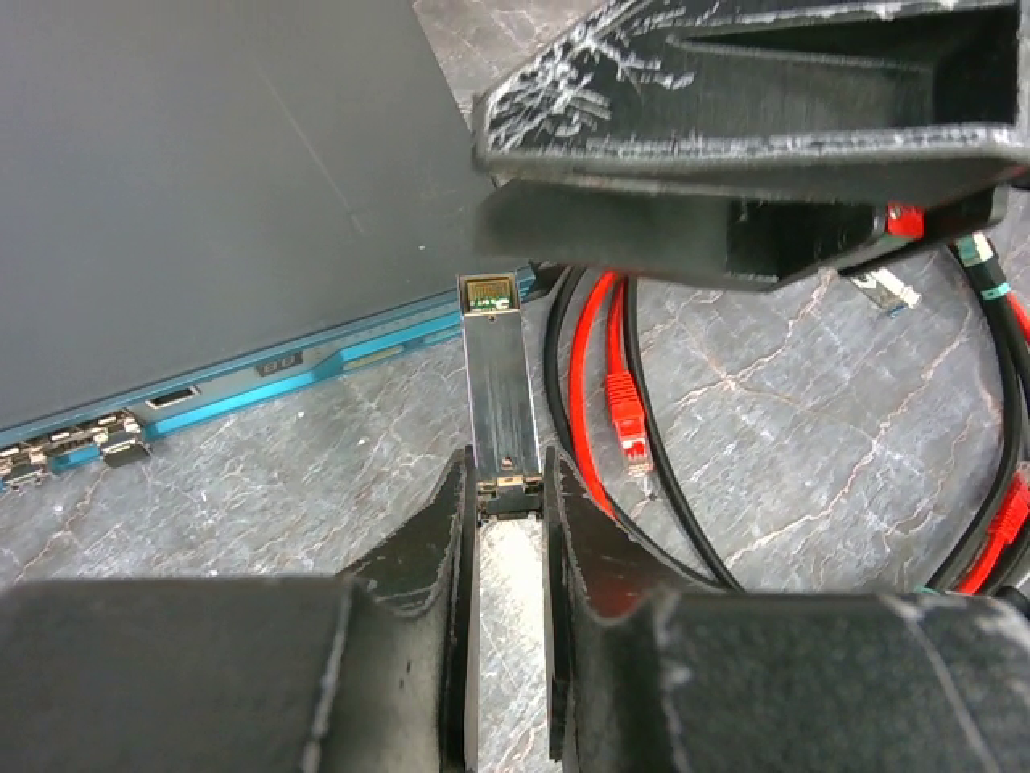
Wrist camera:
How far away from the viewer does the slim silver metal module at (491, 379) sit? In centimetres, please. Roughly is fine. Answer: 13 cm
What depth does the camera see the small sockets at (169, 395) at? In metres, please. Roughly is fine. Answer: 0.21 m
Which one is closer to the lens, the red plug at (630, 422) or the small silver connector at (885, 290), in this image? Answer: The red plug
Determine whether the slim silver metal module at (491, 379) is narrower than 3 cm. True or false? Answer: True
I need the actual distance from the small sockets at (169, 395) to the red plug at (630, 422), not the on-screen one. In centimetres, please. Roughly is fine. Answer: 17 cm
